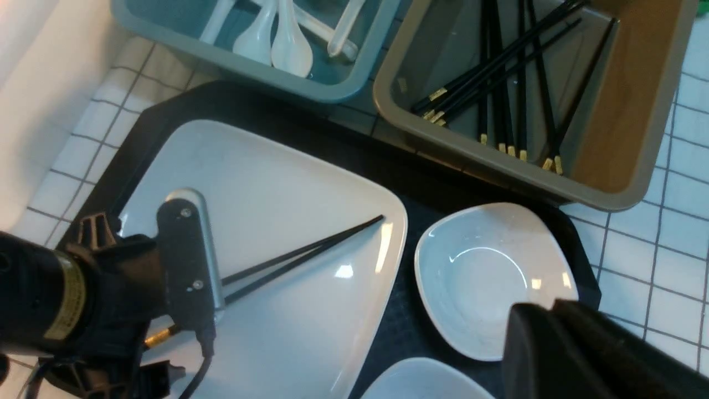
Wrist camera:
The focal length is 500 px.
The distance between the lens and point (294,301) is 0.427m.
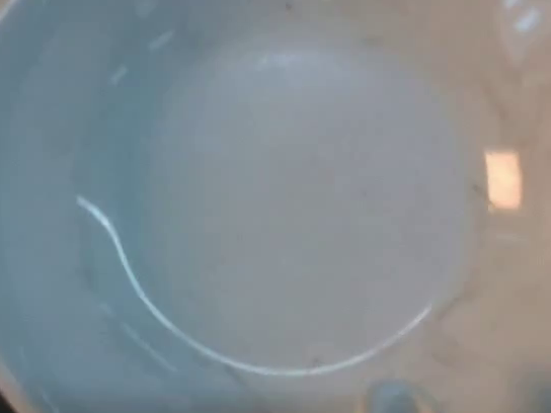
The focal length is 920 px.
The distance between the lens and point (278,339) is 0.187m.
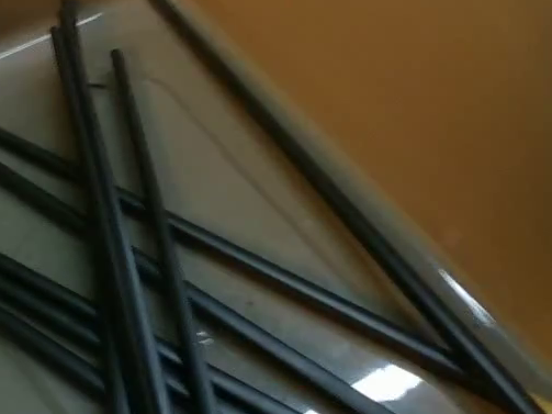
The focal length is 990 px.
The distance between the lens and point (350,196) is 0.323m.
